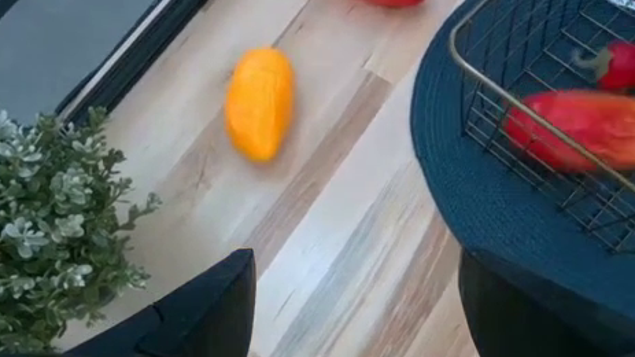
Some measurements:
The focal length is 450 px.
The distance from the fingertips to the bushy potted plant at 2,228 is 21.3 cm.
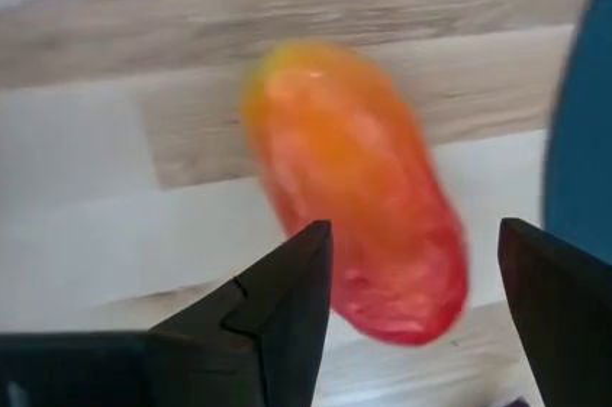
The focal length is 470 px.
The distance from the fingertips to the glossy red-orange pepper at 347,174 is 4.2 cm.
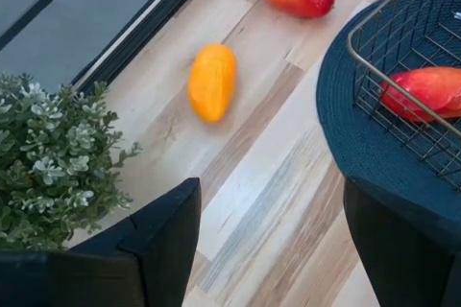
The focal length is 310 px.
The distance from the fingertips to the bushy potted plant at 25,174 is 20.5 cm.
